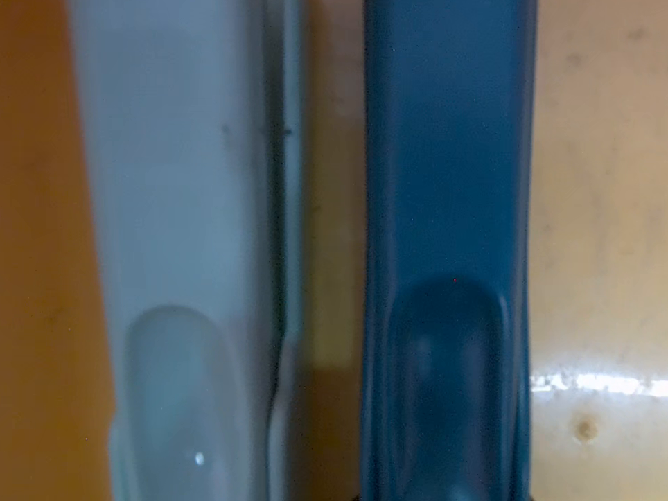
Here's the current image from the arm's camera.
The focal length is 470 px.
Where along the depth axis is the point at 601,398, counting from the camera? 9.4 cm
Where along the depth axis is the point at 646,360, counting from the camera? 9.1 cm
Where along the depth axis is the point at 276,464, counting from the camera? 7.5 cm
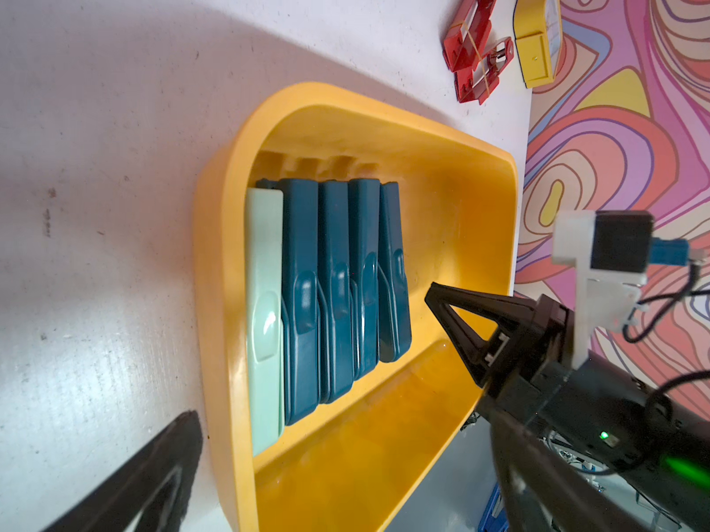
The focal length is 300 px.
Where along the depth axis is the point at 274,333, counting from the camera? 15.7 cm
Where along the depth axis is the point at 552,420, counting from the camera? 20.9 cm
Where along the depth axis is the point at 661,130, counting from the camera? 54.5 cm
